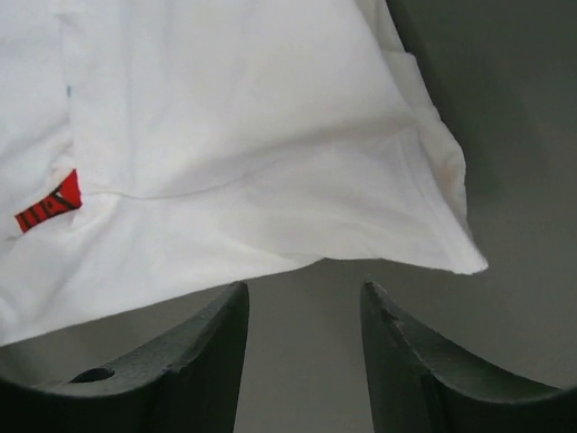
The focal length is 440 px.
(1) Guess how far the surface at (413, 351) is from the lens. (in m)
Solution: 0.084 metres
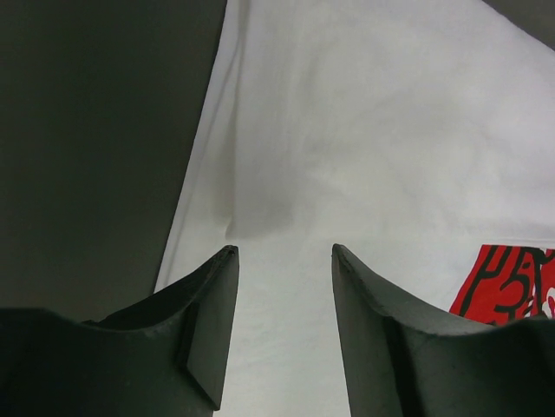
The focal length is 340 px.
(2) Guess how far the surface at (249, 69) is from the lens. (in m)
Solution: 0.152 metres
